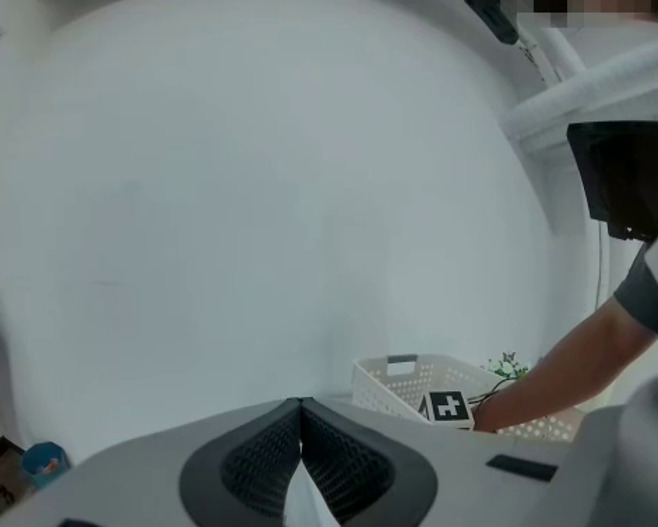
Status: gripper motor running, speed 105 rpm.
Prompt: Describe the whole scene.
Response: A dark gripper with textured inner surfaces sits at the bottom of the view, in front of a large, plain white wall. On the right, a person's arm reaches toward a white perforated basket, near a block with a black and white marker and some small green leaves. A blue container sits in the lower left corner, and white pipes run along the upper right.

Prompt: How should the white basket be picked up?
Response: Hold it by the handle opening or the rim and keep it level, after making sure the person's hand is clear.

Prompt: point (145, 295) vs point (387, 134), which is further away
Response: point (387, 134)

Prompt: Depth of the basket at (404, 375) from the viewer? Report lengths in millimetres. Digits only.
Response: 412

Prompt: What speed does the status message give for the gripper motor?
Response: The gripper motor speed is given as 105 rpm.

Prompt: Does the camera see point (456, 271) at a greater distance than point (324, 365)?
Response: yes

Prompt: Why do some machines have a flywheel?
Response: A flywheel stores energy as it spins, which helps keep the machine's speed steady.

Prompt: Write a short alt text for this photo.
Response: A person reaches toward a white plastic basket beside a plain white wall, seen from above a dark gripper.

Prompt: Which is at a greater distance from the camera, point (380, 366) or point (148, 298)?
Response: point (148, 298)

